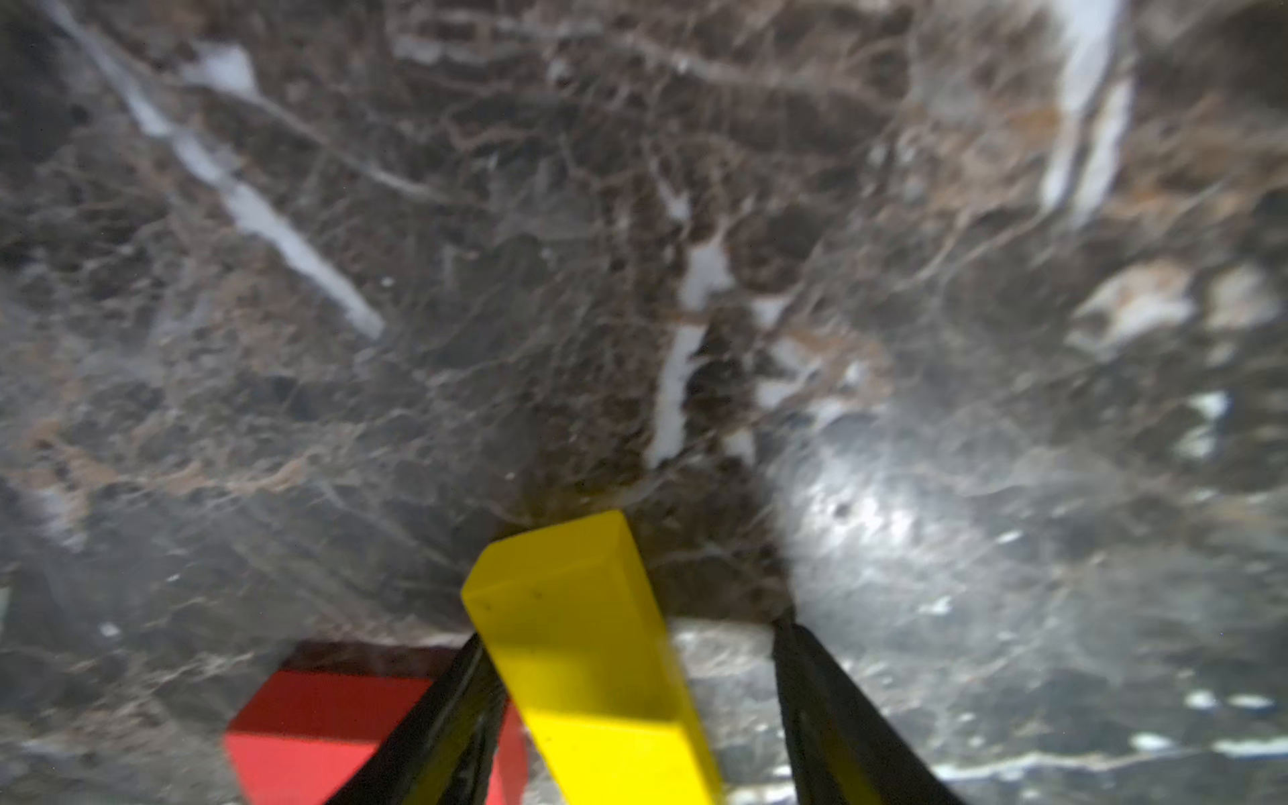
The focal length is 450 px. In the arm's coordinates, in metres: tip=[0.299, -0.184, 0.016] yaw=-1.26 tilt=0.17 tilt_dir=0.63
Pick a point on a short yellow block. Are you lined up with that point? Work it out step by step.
Short yellow block: pixel (593, 647)
Where the gripper would land: (633, 646)
Offset right in the picture ≈ -0.006 m
Offset up in the picture ≈ 0.014 m
Picture right, in the arm's axes = (cos(yaw), sin(yaw)) = (cos(-1.26), sin(-1.26)) = (0.306, -0.952)
Picture up, in the arm's axes = (-sin(yaw), cos(yaw)) = (0.952, 0.306)
Move = offset right × picture right + offset up × picture up = -0.006 × (0.306, -0.952) + 0.014 × (0.952, 0.306) = (0.011, 0.010) m
Goal = tip + move = (0.299, -0.184) + (0.011, 0.010) = (0.310, -0.174) m
Distance to move = √(0.011² + 0.010²) = 0.015 m
Lined up (within 0.02 m)? 0.015 < 0.02, so yes
